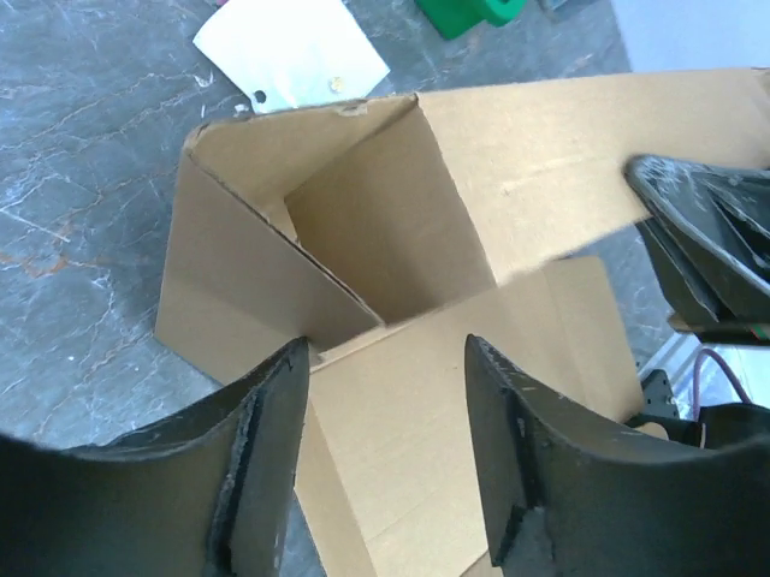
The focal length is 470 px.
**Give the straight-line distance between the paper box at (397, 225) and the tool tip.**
4 centimeters

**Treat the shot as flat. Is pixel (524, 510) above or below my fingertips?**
below

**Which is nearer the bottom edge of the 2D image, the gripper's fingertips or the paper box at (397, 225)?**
the gripper's fingertips

